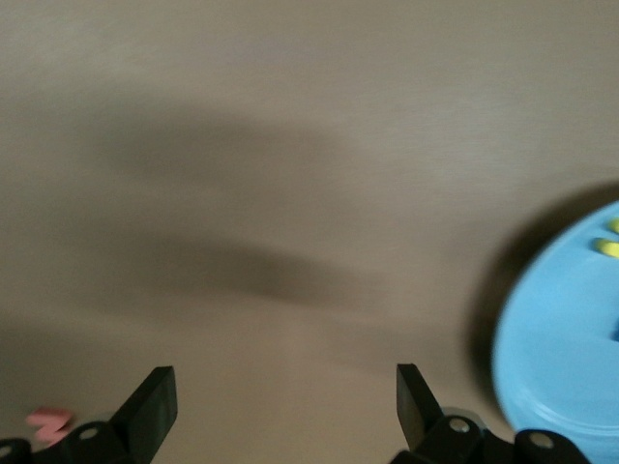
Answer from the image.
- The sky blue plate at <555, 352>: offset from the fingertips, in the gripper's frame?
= Right by 17.4 cm, down by 2.9 cm, forward by 7.8 cm
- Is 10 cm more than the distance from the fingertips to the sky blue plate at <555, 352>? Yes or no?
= No
